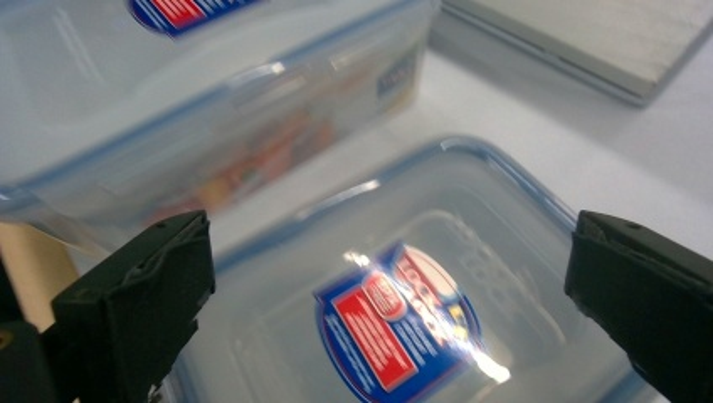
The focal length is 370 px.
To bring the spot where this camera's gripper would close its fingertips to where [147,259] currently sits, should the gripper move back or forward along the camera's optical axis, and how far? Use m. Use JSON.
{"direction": "back", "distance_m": 0.045}

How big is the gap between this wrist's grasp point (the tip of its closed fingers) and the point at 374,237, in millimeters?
53

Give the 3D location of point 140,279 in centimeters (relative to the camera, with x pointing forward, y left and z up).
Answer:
(6.3, 3.7, -1.3)

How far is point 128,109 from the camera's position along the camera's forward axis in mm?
122

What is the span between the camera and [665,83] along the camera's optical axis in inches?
7.93

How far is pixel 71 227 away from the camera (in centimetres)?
12.2

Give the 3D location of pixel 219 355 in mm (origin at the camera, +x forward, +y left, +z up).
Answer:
(143, 53, -60)

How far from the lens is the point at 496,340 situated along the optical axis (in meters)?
0.140

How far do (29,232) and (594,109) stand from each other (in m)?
0.315

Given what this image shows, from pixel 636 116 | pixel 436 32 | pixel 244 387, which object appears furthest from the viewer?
pixel 436 32

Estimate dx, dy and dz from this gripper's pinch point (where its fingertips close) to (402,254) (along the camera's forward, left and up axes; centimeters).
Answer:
(4.7, -1.2, -1.5)

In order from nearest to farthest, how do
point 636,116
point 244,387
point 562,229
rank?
point 244,387 → point 562,229 → point 636,116

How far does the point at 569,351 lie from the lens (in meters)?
0.137

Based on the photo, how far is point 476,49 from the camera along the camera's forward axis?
0.233m

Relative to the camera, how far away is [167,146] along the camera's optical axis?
0.401 feet

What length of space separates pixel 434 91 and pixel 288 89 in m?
0.108

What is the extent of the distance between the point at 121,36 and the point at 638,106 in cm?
25.7

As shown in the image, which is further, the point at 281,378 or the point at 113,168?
the point at 281,378

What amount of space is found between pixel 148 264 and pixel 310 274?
0.095 meters

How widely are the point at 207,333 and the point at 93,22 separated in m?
0.136

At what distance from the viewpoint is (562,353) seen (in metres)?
0.137

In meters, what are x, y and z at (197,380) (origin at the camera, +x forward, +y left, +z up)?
(0.139, 0.060, -0.068)

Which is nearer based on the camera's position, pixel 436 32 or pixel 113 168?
pixel 113 168

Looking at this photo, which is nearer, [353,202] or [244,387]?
[244,387]

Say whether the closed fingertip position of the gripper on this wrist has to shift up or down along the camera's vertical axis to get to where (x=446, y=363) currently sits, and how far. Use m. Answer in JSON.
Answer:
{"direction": "down", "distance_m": 0.052}

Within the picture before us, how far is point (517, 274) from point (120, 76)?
0.173 meters

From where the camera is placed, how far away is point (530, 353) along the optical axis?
137 mm
